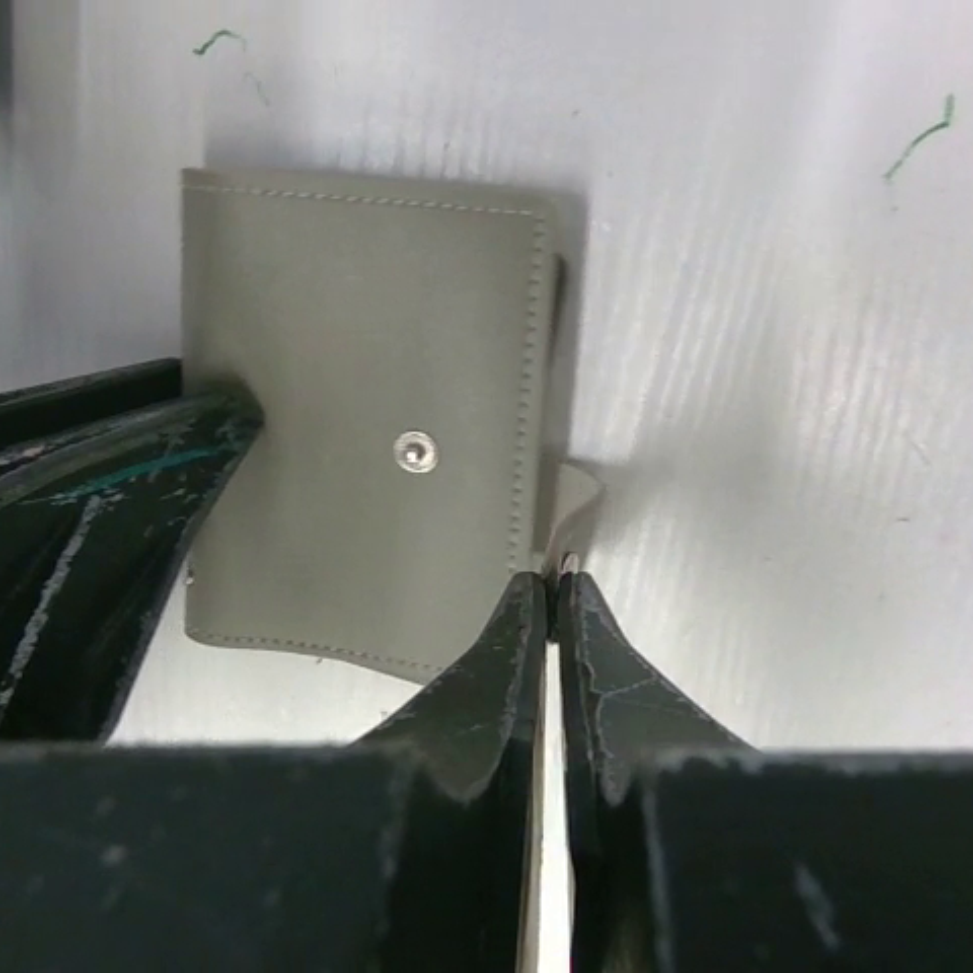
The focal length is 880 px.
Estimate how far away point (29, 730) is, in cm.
15.9
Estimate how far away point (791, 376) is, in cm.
17.3
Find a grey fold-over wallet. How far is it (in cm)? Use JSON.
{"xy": [365, 282], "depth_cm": 17.8}
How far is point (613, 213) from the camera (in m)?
0.17
